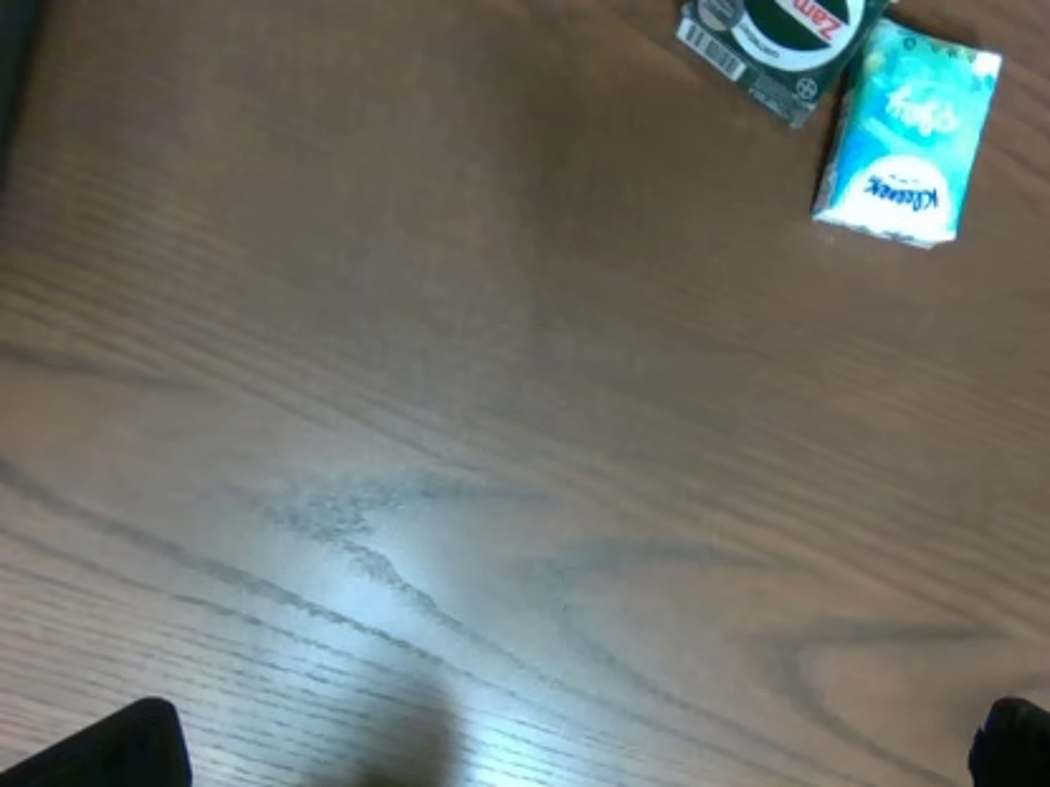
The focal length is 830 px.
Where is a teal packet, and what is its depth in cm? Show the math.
Pixel: (924, 79)
Endpoints: (845, 118), (975, 152)
Span in pixels = sqrt((975 - 845)^2 + (152 - 118)^2) = 134 px
True span: about 5.1 cm
Distance from the camera = focal length * true span / span in pixels = 830 * 5.1 / 134 = 31.6 cm
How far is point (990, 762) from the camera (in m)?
0.090
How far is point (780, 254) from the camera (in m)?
0.348
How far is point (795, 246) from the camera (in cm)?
34.8
